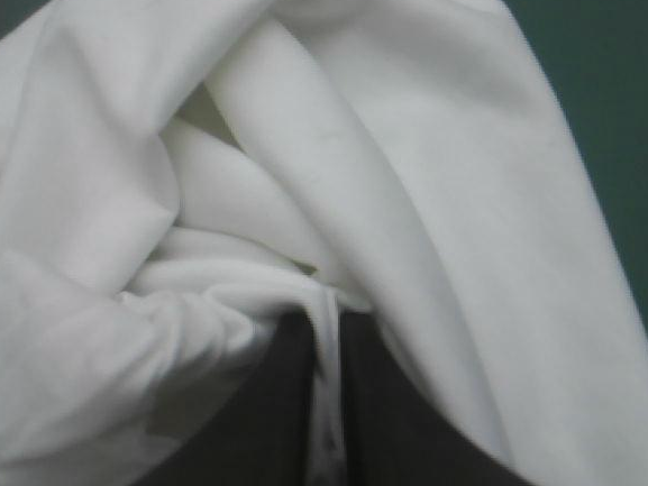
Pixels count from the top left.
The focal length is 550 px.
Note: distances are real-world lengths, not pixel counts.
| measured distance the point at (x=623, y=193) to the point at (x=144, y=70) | 5 inches |
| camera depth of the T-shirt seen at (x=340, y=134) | 5 inches |
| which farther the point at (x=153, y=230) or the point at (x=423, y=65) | the point at (x=423, y=65) |
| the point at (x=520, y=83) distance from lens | 5 inches |
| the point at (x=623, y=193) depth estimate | 6 inches |
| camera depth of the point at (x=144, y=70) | 4 inches |
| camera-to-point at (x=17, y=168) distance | 4 inches |
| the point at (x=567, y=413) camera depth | 5 inches |
